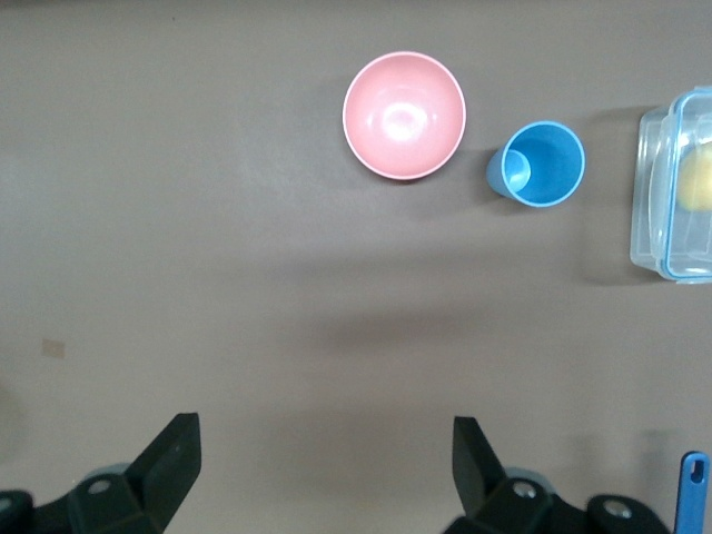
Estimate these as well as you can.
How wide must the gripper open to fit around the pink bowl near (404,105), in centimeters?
13.3 centimeters
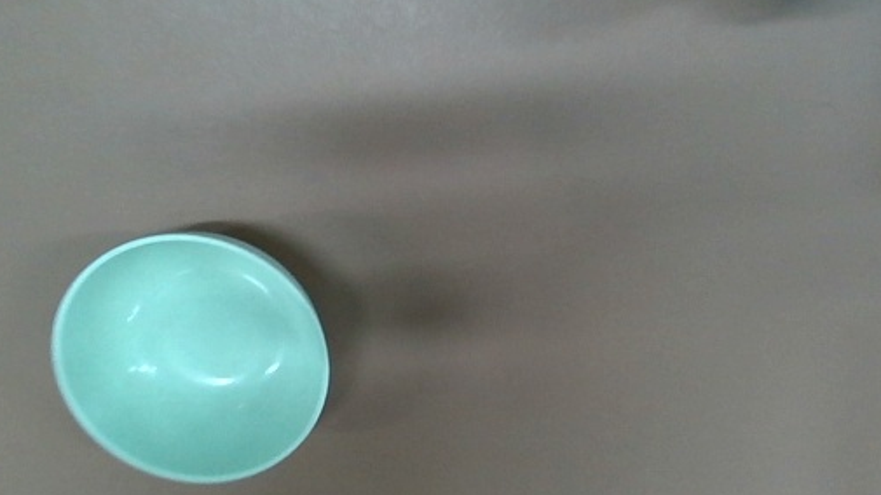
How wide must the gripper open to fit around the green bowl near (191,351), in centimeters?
13.6 centimeters
